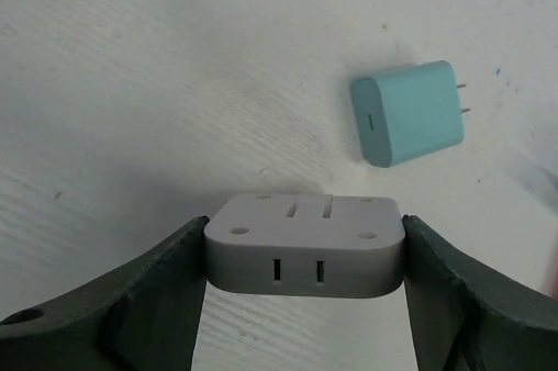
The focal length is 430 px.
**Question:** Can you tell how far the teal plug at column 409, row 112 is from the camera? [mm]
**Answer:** 186

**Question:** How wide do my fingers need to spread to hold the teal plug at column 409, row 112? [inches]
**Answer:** 1.9

